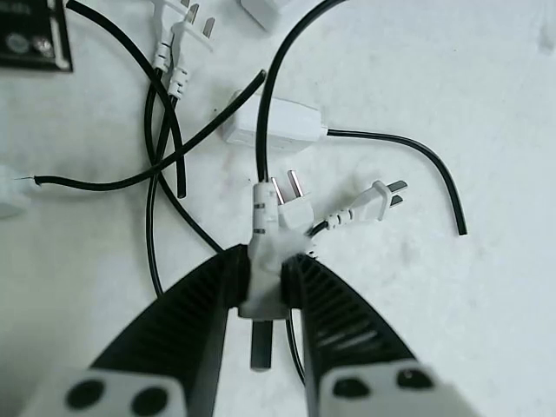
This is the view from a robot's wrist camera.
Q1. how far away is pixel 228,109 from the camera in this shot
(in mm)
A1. 198 mm

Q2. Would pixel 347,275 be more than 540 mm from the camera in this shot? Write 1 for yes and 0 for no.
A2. 0

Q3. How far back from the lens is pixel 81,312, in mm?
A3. 187 mm

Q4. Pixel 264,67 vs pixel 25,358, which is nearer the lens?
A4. Pixel 25,358

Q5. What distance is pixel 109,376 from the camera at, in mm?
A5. 76 mm

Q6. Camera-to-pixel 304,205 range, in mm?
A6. 212 mm

